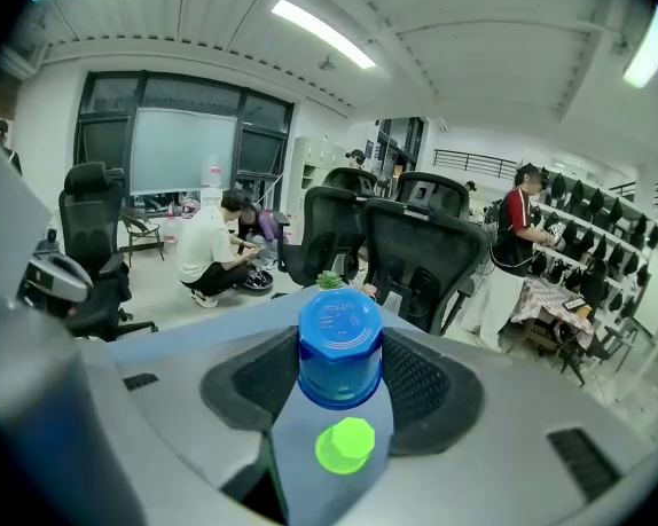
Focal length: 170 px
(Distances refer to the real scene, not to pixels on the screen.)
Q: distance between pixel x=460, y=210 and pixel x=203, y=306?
about 1.82 m
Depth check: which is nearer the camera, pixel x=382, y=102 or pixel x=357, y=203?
pixel x=357, y=203
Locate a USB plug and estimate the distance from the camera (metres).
USB plug not visible
